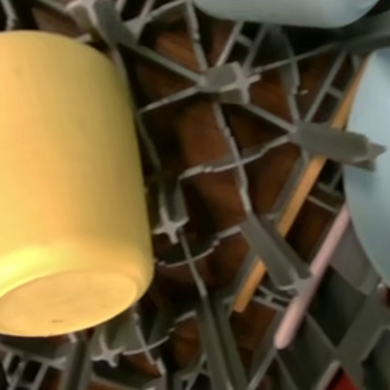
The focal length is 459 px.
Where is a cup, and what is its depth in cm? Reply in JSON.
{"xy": [42, 185], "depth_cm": 12.6}
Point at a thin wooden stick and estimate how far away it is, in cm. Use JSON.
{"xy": [293, 209], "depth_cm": 22.8}
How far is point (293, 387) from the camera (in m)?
0.237
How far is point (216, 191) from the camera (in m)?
0.250
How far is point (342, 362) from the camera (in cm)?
21.0
